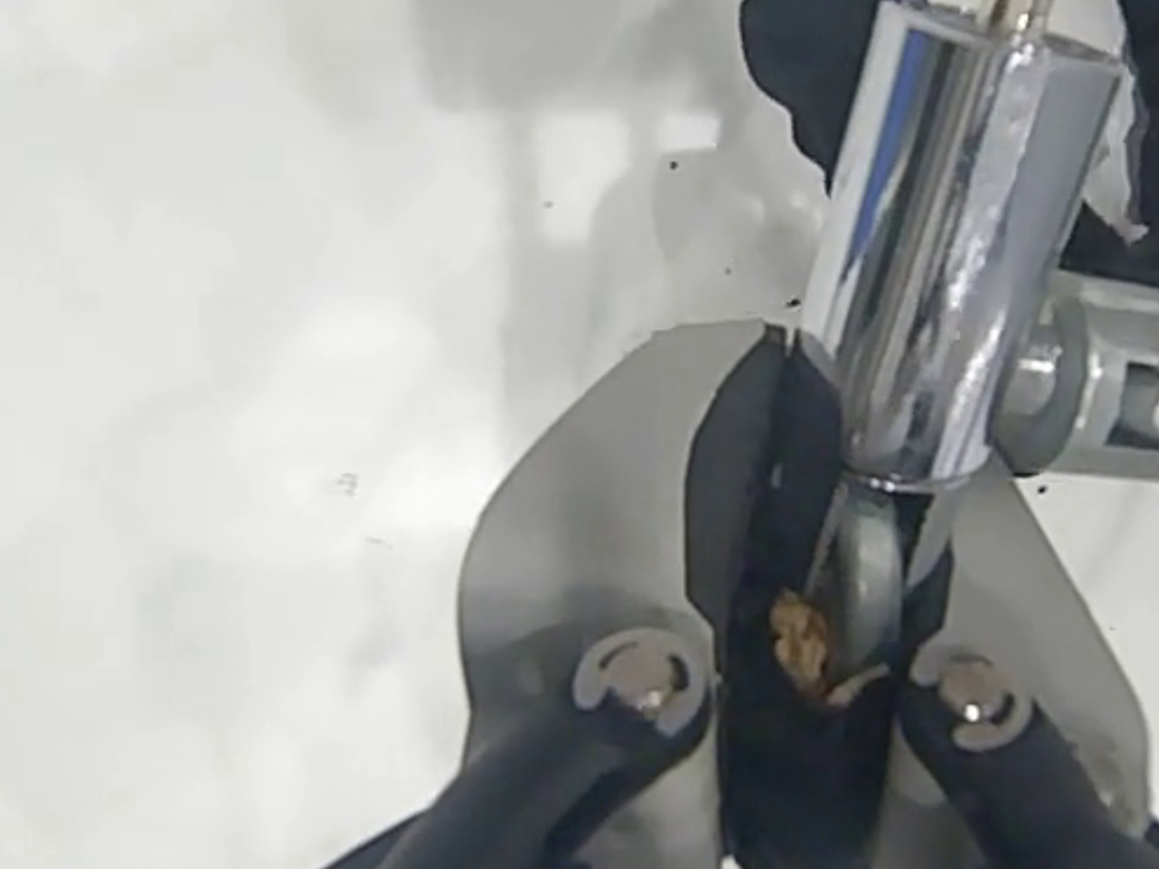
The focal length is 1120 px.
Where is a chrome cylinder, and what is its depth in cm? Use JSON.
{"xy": [970, 144], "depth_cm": 7.9}
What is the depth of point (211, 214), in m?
0.245
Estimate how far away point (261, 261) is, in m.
0.248
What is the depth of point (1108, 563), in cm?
26.5
